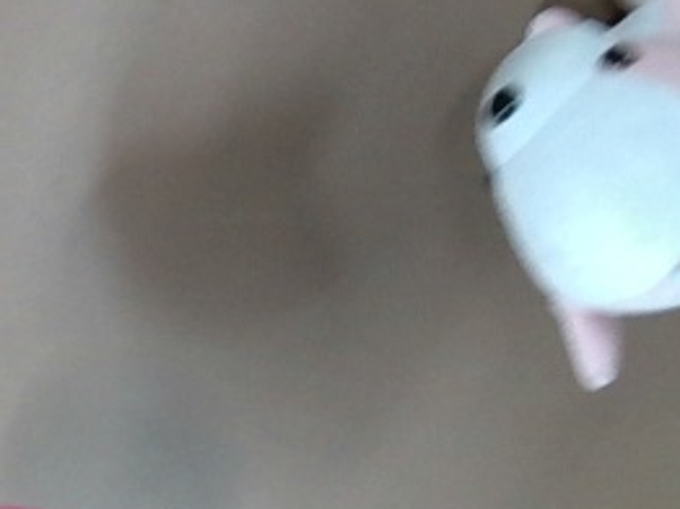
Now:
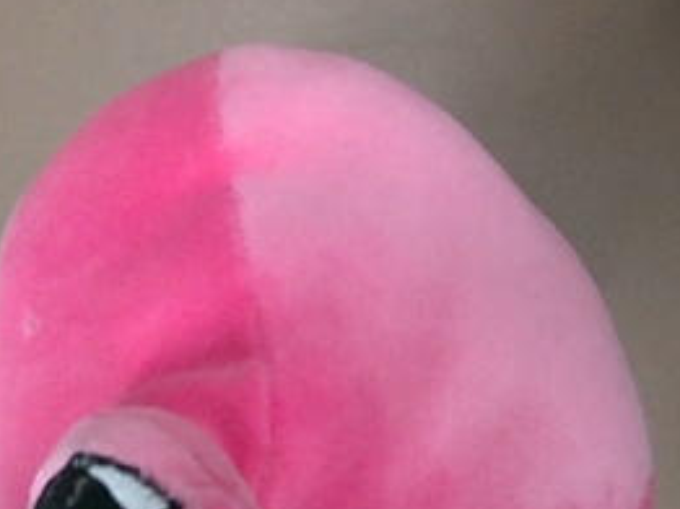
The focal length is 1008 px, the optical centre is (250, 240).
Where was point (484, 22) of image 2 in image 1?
[321, 209]
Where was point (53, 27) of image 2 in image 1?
out of view
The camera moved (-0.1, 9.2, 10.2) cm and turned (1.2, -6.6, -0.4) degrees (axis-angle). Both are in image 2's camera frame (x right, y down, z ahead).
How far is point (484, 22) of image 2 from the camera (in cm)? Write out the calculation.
Same point in image 1: (321, 209)
Lens distortion: small
Without the rotation = (321, 209) rotated by (-1.2, 6.6, 0.4) degrees = (439, 231)
Shift in y = 231 - 22 = 209 px
Pixels from centre = 231 - 240 = -9 px
Depth = (focal length × move down - pixels from centre × move ahead) / shift = (1008 × 9.2 - (-9) × 10.2) / 209 = (9273.6 - (-91.8)) / 209 = 9365.4 / 209 = 44.8 cm
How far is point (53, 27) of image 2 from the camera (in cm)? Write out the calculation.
Same point in image 1: out of view, so can't triangulate
Depth by eye ≈ 51.0 cm
